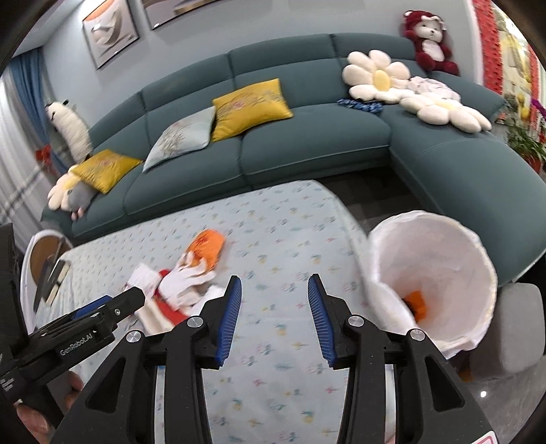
Query: What's the depth of pixel 290,354 in this frame? (in metres) Digits only.
Result: 0.258
Query: What's the depth of pixel 122,135 in this frame? (in metres) Digits only.
Result: 1.234
Query: The white-lined bin seen at 444,273 from pixel 246,194, distance? (in metres) Digits only.
Result: 0.516
Query: Depth of the white-lined bin seen at 444,273 from the viewer? (in metres) Digits only.
Result: 0.343
Query: What's the z-distance of pixel 246,194 from the camera? (in metres) Digits only.
Result: 0.539
Query: Depth of pixel 272,98 from the viewer? (in metres) Digits only.
Result: 0.961
Query: Kindly provide the distance between pixel 432,133 and pixel 290,354. (in metres) Digits only.
Result: 0.903
